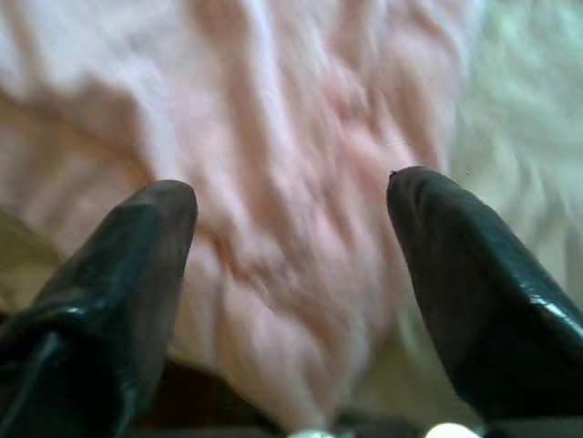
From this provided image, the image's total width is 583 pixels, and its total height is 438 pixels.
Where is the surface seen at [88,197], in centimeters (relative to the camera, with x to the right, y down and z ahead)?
(-8.5, -0.7, 15.4)

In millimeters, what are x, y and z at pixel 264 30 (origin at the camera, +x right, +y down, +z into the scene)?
(-11, -85, 166)

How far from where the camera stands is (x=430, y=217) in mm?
76

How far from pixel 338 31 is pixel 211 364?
0.159 metres

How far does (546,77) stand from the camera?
0.539 feet

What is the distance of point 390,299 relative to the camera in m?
0.139

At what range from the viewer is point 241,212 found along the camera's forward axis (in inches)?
5.90

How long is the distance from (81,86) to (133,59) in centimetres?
2.5

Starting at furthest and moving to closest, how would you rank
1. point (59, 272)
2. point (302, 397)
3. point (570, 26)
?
point (570, 26) → point (302, 397) → point (59, 272)

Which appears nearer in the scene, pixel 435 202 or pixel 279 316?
pixel 435 202

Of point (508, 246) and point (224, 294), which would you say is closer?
point (508, 246)

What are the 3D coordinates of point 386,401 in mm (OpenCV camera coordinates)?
(42, 80, 153)

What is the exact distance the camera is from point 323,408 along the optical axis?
0.140 meters

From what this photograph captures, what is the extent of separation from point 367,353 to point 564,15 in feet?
0.625

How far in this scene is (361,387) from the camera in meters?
0.146

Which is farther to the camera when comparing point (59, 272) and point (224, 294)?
point (224, 294)

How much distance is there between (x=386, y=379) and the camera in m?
0.150

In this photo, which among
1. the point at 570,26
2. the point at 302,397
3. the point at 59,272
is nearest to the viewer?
the point at 59,272

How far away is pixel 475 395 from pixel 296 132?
118mm

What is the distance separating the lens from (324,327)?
140 millimetres

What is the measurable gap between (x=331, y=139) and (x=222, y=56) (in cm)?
6.4

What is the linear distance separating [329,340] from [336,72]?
116 millimetres

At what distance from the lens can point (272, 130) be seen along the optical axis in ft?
0.512
